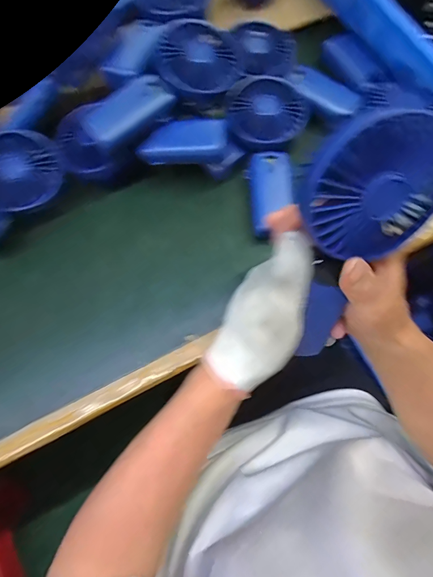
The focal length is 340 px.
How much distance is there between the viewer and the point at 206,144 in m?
0.35

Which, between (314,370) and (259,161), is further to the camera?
(314,370)

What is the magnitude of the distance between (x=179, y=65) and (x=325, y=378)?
407 mm

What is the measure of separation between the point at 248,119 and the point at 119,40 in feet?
0.54

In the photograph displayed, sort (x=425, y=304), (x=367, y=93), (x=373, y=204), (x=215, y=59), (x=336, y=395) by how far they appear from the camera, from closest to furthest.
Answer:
(x=373, y=204) < (x=215, y=59) < (x=367, y=93) < (x=336, y=395) < (x=425, y=304)

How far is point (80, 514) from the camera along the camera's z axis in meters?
0.25

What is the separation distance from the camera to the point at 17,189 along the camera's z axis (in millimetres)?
349

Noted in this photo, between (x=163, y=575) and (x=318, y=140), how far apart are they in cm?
44.7

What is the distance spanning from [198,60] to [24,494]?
1.13 metres

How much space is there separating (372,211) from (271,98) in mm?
247

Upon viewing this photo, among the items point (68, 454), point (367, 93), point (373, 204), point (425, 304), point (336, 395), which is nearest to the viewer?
point (373, 204)

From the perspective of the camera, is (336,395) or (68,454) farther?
(68,454)

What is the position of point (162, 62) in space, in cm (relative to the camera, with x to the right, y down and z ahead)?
(-5.6, -23.3, 34.6)

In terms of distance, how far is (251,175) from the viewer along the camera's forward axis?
373 millimetres

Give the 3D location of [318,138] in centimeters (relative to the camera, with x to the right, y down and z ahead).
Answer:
(12.2, -18.0, 40.2)

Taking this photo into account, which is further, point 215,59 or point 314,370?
point 314,370

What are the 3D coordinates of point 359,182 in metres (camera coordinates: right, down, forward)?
(0.079, -0.058, 0.185)

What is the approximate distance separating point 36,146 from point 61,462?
39.96 inches

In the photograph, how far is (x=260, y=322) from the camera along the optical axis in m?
0.23

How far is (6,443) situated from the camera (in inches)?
12.53

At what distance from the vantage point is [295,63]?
1.301ft

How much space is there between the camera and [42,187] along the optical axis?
357 mm

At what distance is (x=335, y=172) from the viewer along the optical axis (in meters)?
0.18
